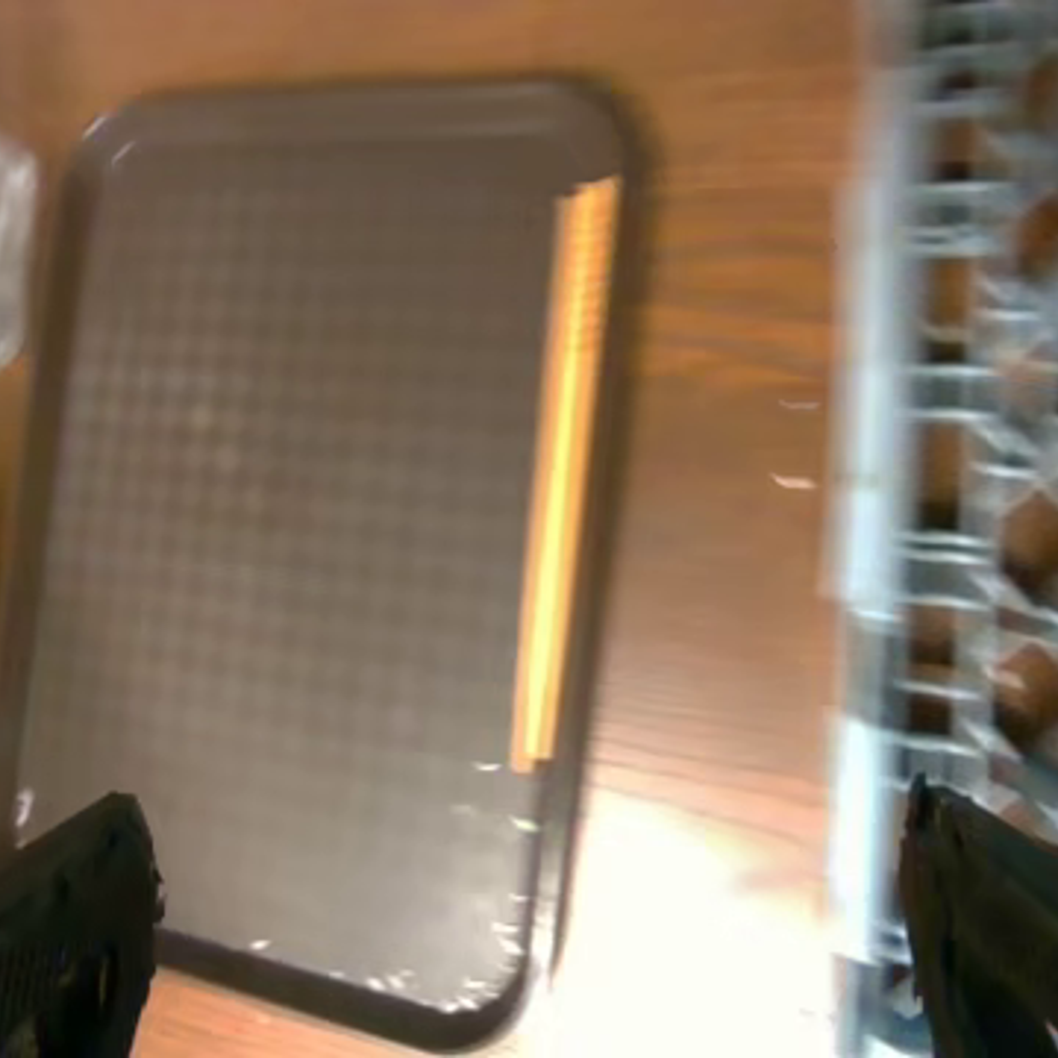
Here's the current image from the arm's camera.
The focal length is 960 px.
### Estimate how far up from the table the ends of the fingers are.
About 29.4 cm

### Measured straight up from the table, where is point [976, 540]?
About 1.6 cm

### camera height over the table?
About 38.5 cm

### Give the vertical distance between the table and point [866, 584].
About 9.7 cm

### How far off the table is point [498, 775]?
About 0.0 cm

